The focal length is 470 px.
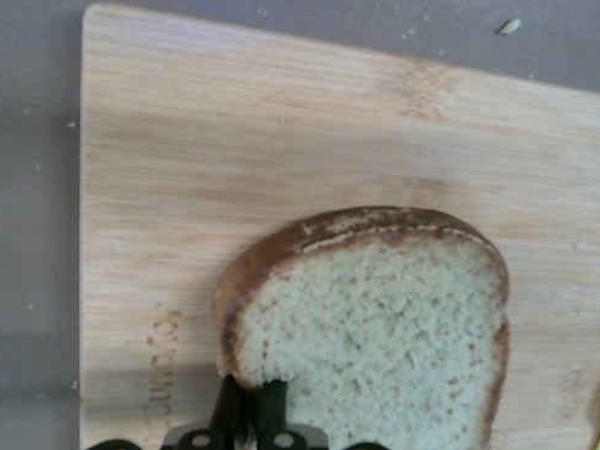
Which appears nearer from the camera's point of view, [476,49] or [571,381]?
[476,49]

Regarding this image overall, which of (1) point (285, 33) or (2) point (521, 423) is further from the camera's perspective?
(2) point (521, 423)

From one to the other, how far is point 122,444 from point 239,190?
2.98 inches

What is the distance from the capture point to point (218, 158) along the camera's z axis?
13.9 cm

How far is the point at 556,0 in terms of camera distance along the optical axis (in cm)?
16.2

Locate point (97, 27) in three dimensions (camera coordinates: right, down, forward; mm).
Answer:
(-52, -51, 121)

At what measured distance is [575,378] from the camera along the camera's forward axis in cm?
21.4

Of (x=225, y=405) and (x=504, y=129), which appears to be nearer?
(x=225, y=405)

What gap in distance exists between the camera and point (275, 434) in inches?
4.69

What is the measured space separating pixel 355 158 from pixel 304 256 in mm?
35

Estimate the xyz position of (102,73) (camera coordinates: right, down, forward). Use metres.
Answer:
(-0.053, -0.040, 0.124)

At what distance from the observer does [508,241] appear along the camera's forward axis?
0.176 meters

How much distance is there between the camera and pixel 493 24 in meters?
0.160

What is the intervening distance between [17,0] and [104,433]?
139 mm

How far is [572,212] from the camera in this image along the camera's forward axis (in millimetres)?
179

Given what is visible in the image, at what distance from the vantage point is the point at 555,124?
0.538 ft

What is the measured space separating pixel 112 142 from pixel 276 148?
0.154ft

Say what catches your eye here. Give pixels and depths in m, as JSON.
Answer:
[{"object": "cutting board", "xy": [261, 138], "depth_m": 0.140}]
